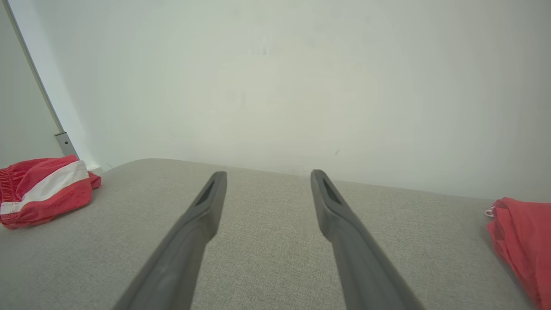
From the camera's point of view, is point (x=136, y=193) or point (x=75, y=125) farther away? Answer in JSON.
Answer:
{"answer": "point (x=75, y=125)"}
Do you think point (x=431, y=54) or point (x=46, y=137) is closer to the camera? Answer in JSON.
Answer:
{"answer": "point (x=431, y=54)"}
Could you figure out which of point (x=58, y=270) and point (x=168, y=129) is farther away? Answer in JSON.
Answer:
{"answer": "point (x=168, y=129)"}
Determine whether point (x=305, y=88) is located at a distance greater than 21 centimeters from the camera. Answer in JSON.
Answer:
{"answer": true}
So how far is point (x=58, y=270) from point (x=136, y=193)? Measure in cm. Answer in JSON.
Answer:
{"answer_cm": 16.9}
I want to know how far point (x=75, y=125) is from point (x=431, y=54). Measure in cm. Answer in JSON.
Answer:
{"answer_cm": 135.6}
